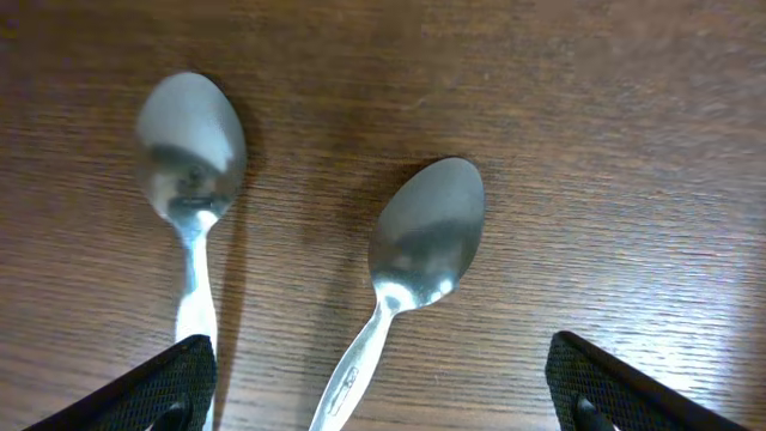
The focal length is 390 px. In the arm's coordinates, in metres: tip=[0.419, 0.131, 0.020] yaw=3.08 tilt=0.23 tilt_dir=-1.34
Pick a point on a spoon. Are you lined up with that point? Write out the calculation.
Spoon: pixel (424, 244)
Going straight down, the gripper lands at: (384, 324)
Offset right in the image ≈ 0.010 m
Offset up in the image ≈ 0.024 m
Image right, in the arm's axes = (cos(yaw), sin(yaw)) = (cos(3.08), sin(3.08)) = (-0.998, 0.062)
Image up, in the arm's axes = (-sin(yaw), cos(yaw)) = (-0.062, -0.998)
Move = offset right × image right + offset up × image up = 0.010 × (-0.998, 0.062) + 0.024 × (-0.062, -0.998) = (-0.011, -0.023) m
New position = tip + move = (0.419, 0.131) + (-0.011, -0.023) = (0.408, 0.108) m
Length of the move = √((-0.011)² + (-0.023)²) = 0.025 m
Lined up (within 0.02 m)? 0.025 ≥ 0.02, so no
